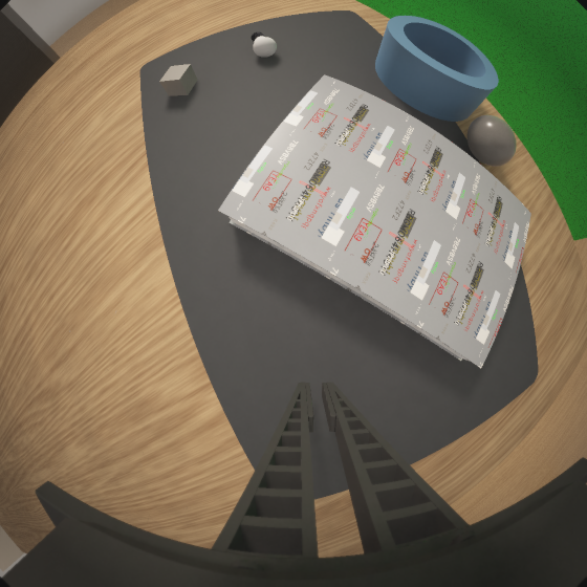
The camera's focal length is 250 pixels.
Query: Up or down in my own frame, to aim at the roll of tape @ x=429, y=75?
(A) down
(B) up
Result: (B)
Query: To aim at the book @ x=388, y=215, must I shift up or down in what my camera sees?
(A) up
(B) down
Result: (A)
Query: State the distance between the gripper fingertips and point x=64, y=171.
(A) 15.8 cm
(B) 30.6 cm
(C) 59.1 cm
Result: (B)
Query: Please estimate the fingertips' distance from the ball @ x=491, y=140.
(A) 37.3 cm
(B) 20.9 cm
(C) 119.6 cm
(D) 66.8 cm
Result: (B)
Query: Relative to my fingertips, how far to the side is point x=242, y=381?
(A) 4.5 cm to the left
(B) 4.5 cm to the right
Result: (A)
Query: In the wrist camera, up or down from the end effector centerline, how far is the bulb @ x=263, y=45?
(A) 26.3 cm up
(B) 26.3 cm down
Result: (A)
